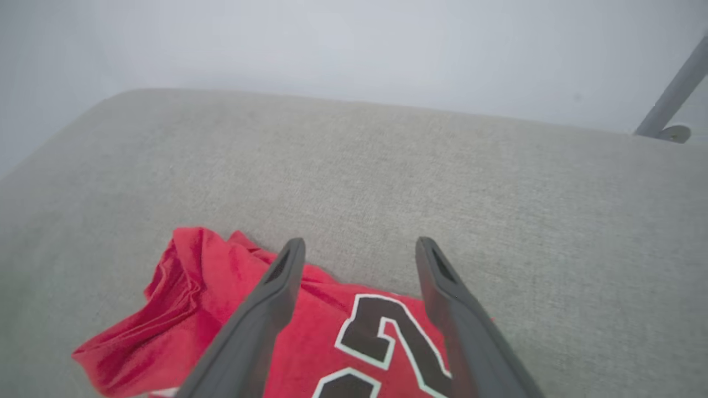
What's the range from the camera to the spot at pixel (514, 277)? Report lengths in cm. Tell me briefly.
It's about 20.0 cm away.

The spot at pixel (322, 177) or the spot at pixel (623, 69): which one is farther away from the camera? Tell me briefly.
The spot at pixel (623, 69) is more distant.

So is the spot at pixel (191, 104) further from the camera than 70 cm, would you say?
No.

Which is closer to the camera if you compare the spot at pixel (260, 27) and the spot at pixel (526, 320)? Tell me briefly.
Looks like the spot at pixel (526, 320).

How far back from the lens is the spot at pixel (187, 310)? Report lengths in cm. Tell me briefly.
Looks like 18.2 cm.

The spot at pixel (260, 27) and the spot at pixel (526, 320): distance? Report lengths in cm. Tell me briefly.
Estimated: 59.9 cm.

